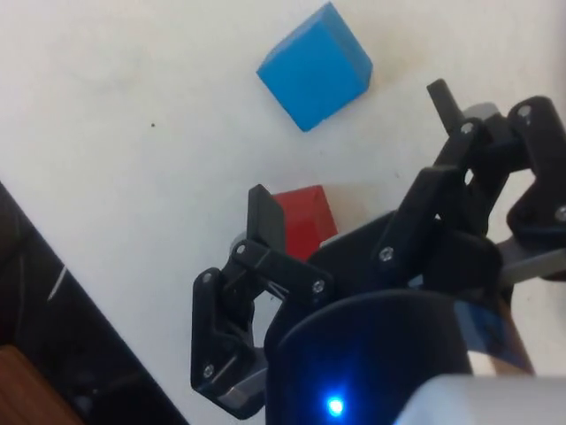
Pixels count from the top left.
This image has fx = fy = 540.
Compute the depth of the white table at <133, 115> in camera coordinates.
approx. 41 cm

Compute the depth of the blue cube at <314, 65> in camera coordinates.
approx. 32 cm

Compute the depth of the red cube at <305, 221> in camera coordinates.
approx. 38 cm

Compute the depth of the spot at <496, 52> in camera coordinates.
approx. 34 cm

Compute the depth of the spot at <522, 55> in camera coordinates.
approx. 34 cm

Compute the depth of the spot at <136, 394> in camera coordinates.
approx. 132 cm

